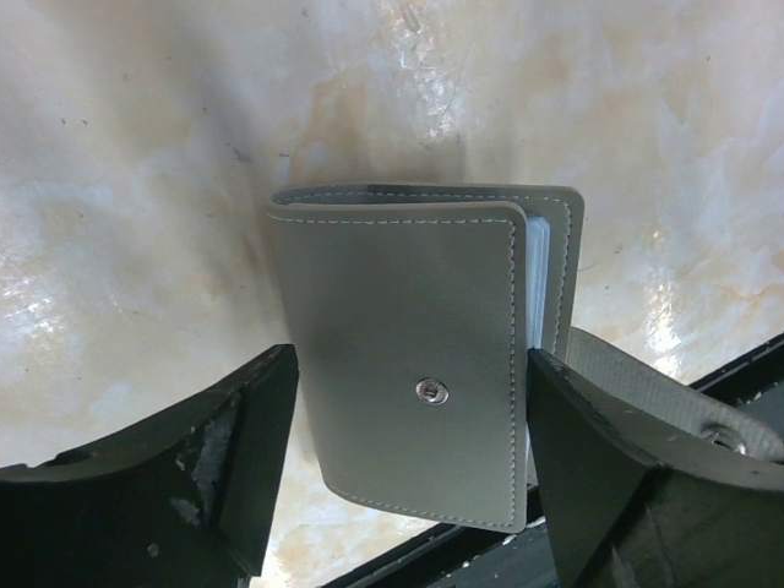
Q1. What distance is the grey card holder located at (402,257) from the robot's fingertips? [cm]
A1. The straight-line distance between the gripper tips and the grey card holder located at (402,257) is 3.8 centimetres.

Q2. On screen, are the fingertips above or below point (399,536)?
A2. In the 2D image, the fingertips are above point (399,536).

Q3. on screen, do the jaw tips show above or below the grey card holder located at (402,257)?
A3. In the 2D image, the jaw tips are below the grey card holder located at (402,257).

